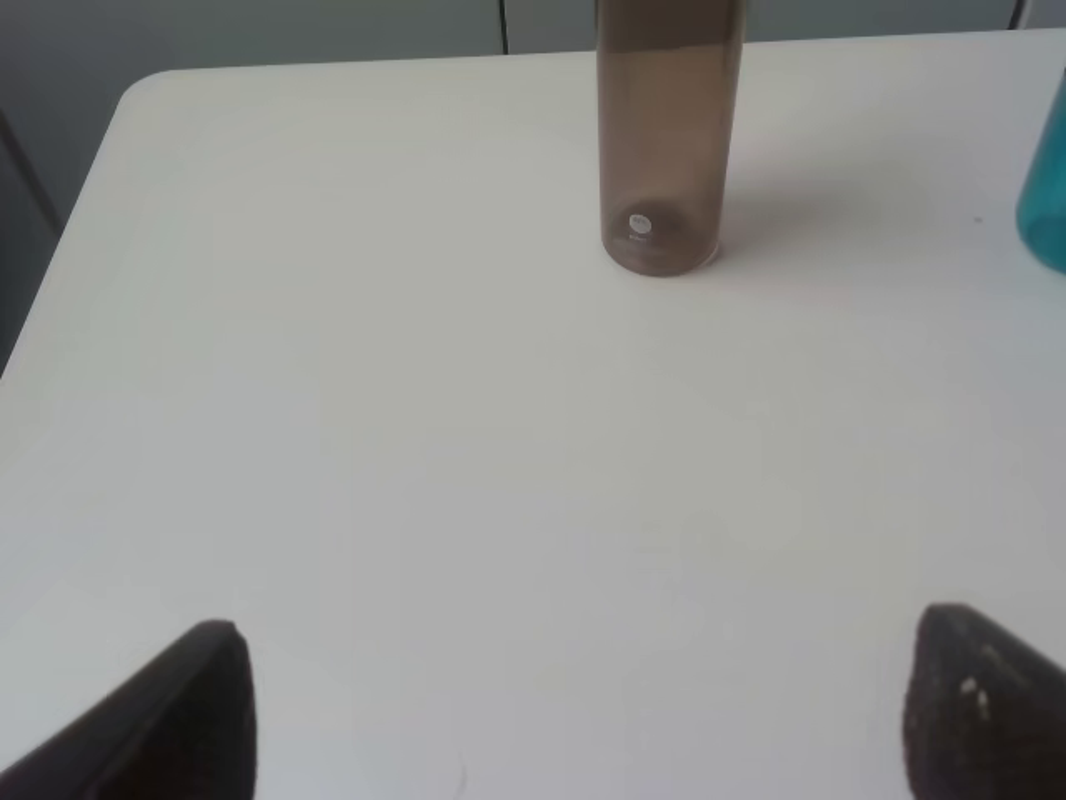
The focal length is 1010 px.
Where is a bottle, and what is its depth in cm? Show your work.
Location: (670, 140)
Opposite edges: (598, 138), (730, 138)
Size in pixels = 730 - 598 = 132 px
Physical size ≈ 5.8 cm
Depth = focal length · physical size / size in pixels = 1010 · 5.8 / 132 = 44.4 cm
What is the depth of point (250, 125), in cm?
58.7
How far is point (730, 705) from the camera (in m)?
0.358
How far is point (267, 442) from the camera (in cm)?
44.2
